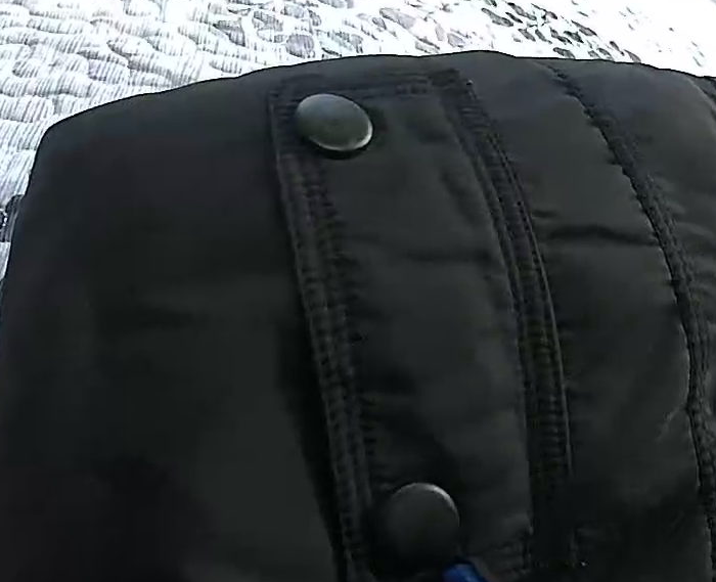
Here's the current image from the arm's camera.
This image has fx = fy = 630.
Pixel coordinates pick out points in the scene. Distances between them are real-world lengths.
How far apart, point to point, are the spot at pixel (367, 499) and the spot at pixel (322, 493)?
0.9cm
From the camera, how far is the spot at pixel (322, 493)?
11.7cm
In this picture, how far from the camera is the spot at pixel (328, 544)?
11.4cm
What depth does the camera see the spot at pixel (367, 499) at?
11.8cm
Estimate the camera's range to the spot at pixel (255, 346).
12.7cm
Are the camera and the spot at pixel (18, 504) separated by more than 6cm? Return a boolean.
true
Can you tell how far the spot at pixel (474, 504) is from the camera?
12.1cm
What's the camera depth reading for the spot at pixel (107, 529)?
10.7cm
